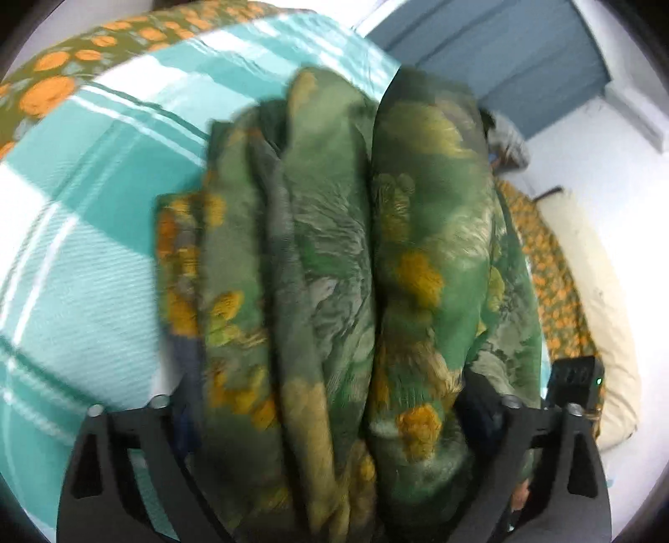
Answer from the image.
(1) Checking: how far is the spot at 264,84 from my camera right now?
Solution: 20.4 cm
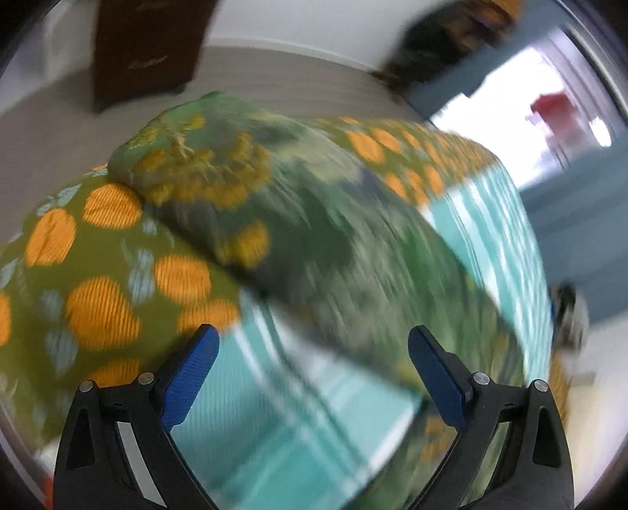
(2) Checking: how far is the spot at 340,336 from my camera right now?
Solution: 14.8 cm
